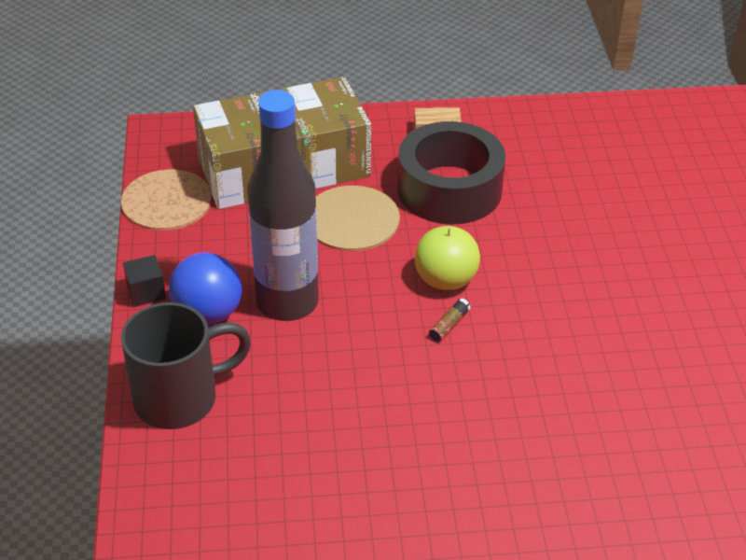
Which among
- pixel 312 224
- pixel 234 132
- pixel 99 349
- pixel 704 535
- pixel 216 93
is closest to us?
pixel 704 535

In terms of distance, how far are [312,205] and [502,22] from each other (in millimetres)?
1638

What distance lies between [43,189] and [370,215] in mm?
1130

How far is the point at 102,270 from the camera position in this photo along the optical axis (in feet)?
6.919

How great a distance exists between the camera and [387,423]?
3.619 feet

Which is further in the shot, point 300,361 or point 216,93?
point 216,93

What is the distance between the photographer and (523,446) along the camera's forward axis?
1086 millimetres

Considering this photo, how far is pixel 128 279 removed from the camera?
118.5cm

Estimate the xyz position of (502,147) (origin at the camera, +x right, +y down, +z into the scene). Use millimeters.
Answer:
(132, -136, 1303)

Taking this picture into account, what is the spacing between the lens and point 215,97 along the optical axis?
96.67 inches

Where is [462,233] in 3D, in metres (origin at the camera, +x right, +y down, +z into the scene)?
(0.084, -0.043, 1.198)

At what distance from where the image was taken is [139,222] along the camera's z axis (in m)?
1.281

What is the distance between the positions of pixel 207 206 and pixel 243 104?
0.372 ft

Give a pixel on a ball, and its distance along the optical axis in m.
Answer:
(206, 286), 1.140 m

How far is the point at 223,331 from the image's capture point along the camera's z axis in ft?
3.558

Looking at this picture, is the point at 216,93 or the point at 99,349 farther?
the point at 216,93

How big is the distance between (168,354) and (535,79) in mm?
1534

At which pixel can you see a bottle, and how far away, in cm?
(283, 217), 110.0 cm

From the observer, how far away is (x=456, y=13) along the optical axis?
8.775 ft
